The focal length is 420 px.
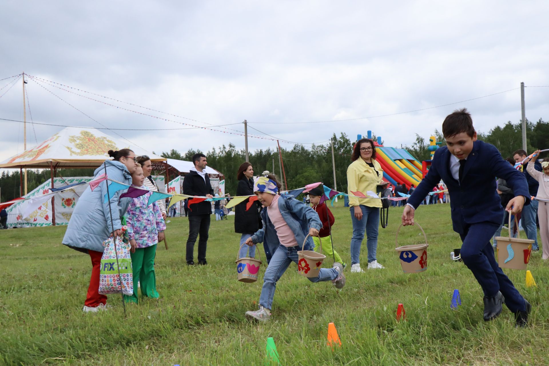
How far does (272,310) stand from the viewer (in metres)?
4.75

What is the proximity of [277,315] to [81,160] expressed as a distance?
1962 cm

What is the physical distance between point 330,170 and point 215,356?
186ft

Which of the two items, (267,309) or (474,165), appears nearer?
(474,165)

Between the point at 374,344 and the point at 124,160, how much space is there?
12.4ft

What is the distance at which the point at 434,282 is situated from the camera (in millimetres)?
5305

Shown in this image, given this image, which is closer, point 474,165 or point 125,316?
point 474,165

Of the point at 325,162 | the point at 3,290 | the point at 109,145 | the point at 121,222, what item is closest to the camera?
the point at 121,222

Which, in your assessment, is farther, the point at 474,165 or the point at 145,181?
the point at 145,181

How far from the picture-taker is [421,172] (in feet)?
106

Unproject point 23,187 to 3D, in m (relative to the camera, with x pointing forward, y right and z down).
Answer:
(34.25, -20.23, 0.38)

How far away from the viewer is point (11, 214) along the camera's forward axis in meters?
22.5

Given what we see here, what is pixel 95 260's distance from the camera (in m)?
5.04

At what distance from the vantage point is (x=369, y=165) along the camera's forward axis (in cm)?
682

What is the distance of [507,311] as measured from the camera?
3.54 meters

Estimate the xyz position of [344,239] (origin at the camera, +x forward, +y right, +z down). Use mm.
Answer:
(12211, 2018, 1623)

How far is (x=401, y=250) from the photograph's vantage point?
12.9ft

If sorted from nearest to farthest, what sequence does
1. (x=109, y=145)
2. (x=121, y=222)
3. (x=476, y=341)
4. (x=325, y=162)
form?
(x=476, y=341) → (x=121, y=222) → (x=109, y=145) → (x=325, y=162)

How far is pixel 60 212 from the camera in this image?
76.5 feet

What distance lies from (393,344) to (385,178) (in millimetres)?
28088

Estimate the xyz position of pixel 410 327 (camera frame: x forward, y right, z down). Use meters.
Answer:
(3.39, 1.09, 1.15)

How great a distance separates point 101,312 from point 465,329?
143 inches

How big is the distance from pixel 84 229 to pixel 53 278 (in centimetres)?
318
